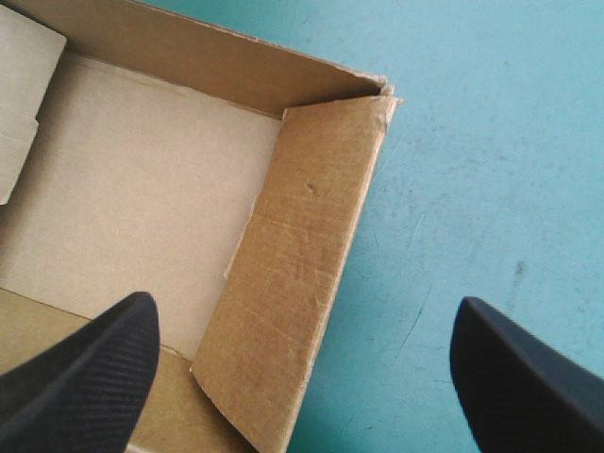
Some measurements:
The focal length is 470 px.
The spot at pixel column 315, row 333 is at a depth of 19.4 centimetres.
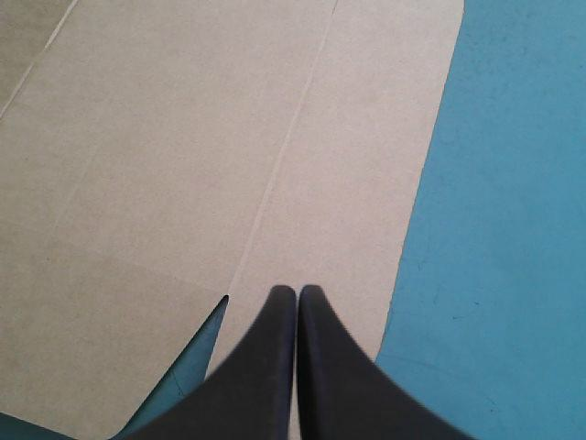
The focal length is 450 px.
The spot at pixel column 193, row 299 is at a depth of 28.2 centimetres.
